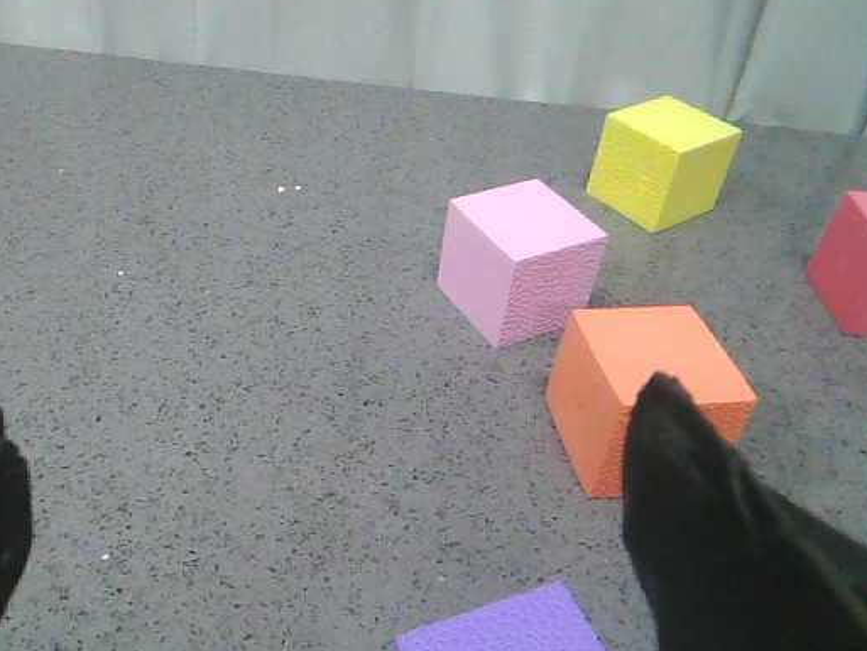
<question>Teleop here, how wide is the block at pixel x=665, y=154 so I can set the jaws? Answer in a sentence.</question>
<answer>The real-world width of the block at pixel x=665, y=154 is close to 8.6 centimeters.</answer>
